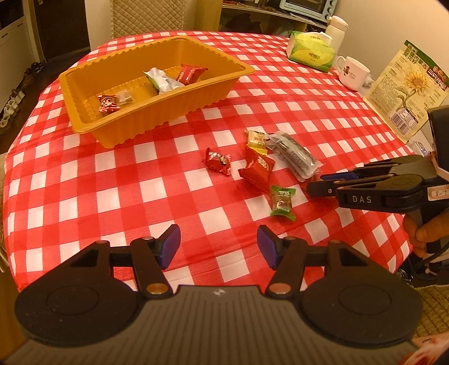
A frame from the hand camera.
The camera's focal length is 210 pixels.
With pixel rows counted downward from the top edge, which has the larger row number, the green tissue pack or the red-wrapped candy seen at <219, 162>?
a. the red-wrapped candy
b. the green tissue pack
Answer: a
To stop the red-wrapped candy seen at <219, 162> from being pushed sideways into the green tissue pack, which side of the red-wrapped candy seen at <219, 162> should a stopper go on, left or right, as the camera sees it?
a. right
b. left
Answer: a
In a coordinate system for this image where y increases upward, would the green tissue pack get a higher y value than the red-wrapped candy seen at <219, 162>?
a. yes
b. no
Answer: a
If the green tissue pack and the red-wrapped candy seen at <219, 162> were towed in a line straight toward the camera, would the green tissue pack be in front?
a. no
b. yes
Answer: a
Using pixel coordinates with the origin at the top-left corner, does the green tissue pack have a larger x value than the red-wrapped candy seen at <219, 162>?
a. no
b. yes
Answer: b
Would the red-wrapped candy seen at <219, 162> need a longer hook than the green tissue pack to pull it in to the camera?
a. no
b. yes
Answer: a
